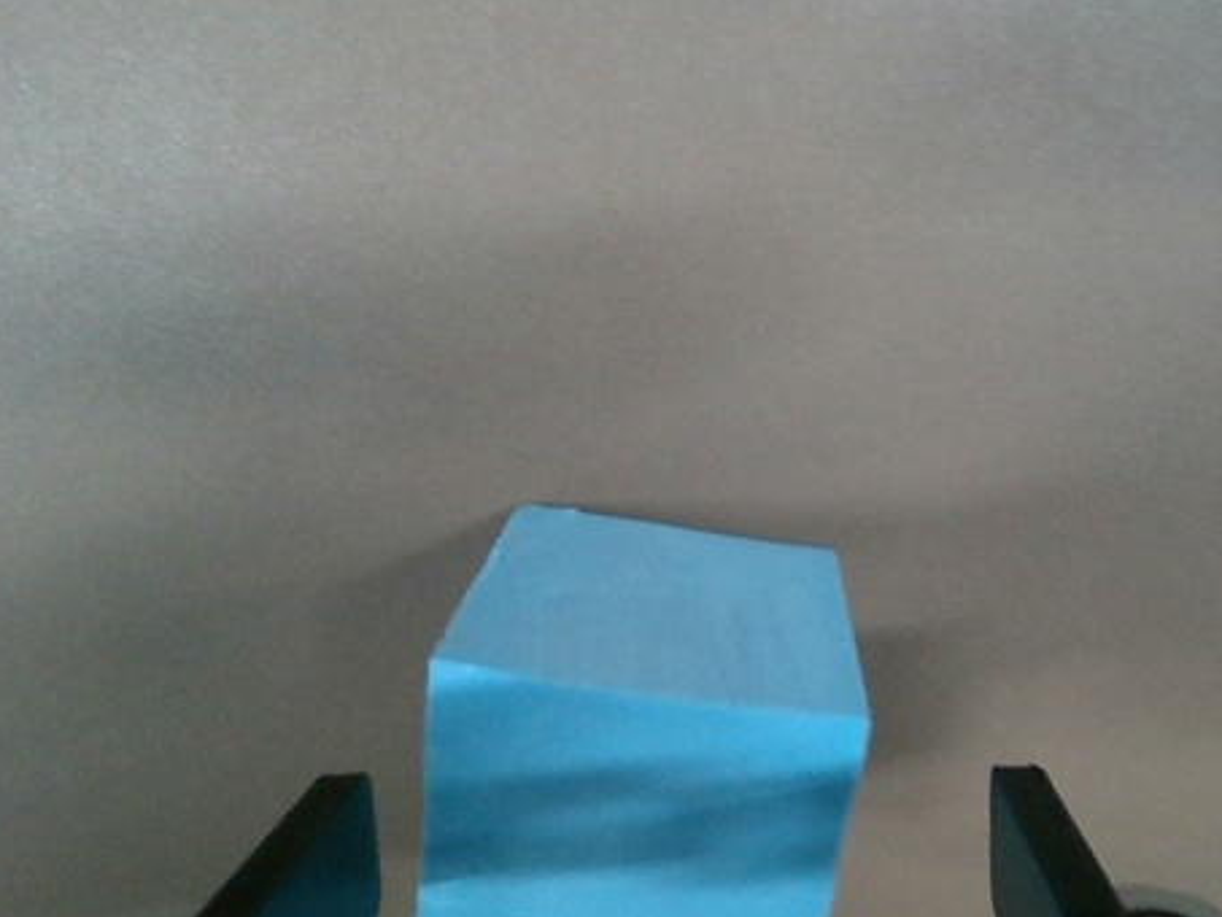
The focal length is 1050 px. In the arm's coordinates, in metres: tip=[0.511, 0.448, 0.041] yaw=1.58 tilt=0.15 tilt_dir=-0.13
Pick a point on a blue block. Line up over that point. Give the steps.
Blue block: pixel (640, 823)
Going straight down, the gripper lands at: (685, 788)
Gap right in the image ≈ -0.004 m
Gap up in the image ≈ 0.009 m, ignoring height (the point only appears below the landing spot because of the viewpoint)
Image right, in the arm's axes = (cos(yaw), sin(yaw)) = (cos(1.58), sin(1.58)) = (-0.009, 1.000)
Image up, in the arm's axes = (-sin(yaw), cos(yaw)) = (-1.000, -0.009)
Move = gap right × image right + gap up × image up = -0.004 × (-0.009, 1.000) + 0.009 × (-1.000, -0.009) = (-0.009, -0.004) m
Goal = tip + move = (0.511, 0.448) + (-0.009, -0.004) = (0.502, 0.444) m
Length of the move = √((-0.009)² + (-0.004)²) = 0.010 m
Lined up before the move (within 0.02 m)? 0.010 < 0.02, so yes
